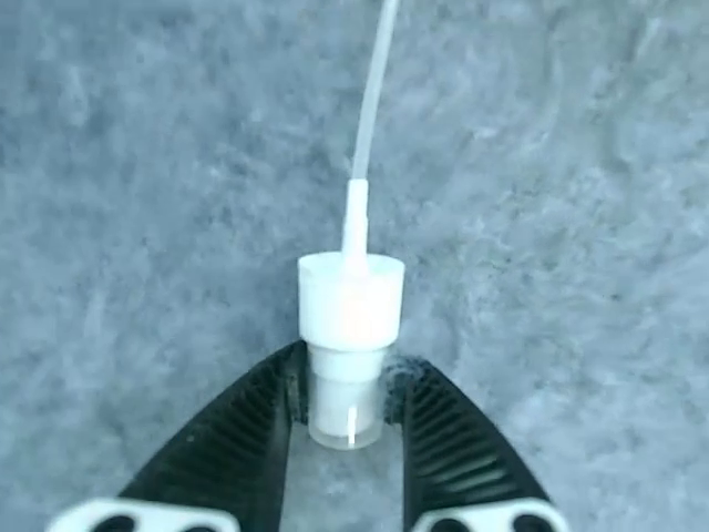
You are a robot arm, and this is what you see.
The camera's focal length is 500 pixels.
| the dip tube near x=371, y=100 observed depth (millimetres) | 112 |
| point x=691, y=457 observed depth (millimetres) | 133 |
| point x=690, y=269 observed depth (millimetres) | 119 |
| point x=431, y=27 observed depth (millimetres) | 107 |
| point x=622, y=405 observed depth (millimetres) | 129 |
